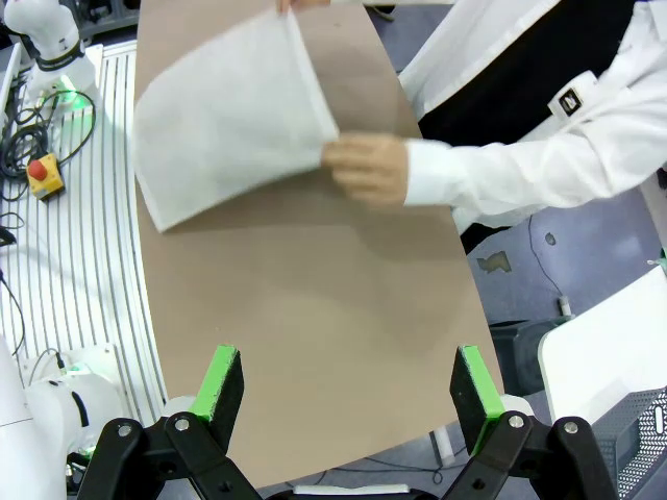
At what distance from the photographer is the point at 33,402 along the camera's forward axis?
37.2 centimetres

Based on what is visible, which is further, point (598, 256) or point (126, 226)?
point (598, 256)

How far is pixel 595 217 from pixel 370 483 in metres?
2.19

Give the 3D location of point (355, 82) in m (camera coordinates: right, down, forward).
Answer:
(0.047, -0.397, 0.790)

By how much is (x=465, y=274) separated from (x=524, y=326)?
764 mm

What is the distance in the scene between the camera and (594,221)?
214.3cm

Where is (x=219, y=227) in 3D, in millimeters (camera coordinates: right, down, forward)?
(-199, -53, 629)

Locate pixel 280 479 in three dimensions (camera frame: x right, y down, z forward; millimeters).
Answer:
(-88, 361, 539)

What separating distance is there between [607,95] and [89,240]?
990 mm

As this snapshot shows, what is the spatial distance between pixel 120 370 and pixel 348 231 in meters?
0.53

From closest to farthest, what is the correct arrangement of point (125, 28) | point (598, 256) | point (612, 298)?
point (612, 298)
point (125, 28)
point (598, 256)

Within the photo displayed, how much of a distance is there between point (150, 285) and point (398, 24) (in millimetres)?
2436

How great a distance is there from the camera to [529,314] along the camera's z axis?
5.914 feet

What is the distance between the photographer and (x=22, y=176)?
2.188 ft

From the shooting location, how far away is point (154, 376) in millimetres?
655

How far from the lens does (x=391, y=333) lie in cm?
65.3

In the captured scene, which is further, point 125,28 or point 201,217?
point 125,28

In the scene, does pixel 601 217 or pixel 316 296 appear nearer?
pixel 316 296

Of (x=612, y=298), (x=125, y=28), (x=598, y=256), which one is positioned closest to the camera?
(x=612, y=298)

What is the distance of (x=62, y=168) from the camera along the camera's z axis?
0.71 meters

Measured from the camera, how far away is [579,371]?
2.450 ft

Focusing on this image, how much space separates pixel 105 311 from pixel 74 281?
10.1cm

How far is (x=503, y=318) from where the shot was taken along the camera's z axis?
1.75 meters
